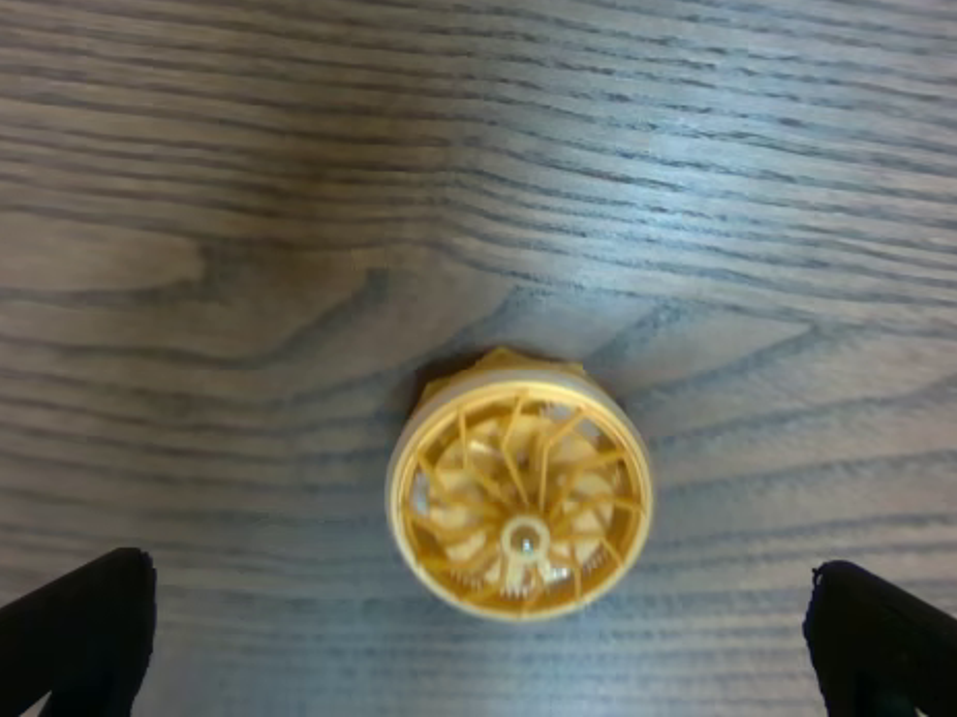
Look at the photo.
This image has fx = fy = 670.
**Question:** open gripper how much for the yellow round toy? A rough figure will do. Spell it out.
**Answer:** five centimetres

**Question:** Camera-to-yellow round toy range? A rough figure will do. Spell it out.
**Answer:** twelve centimetres

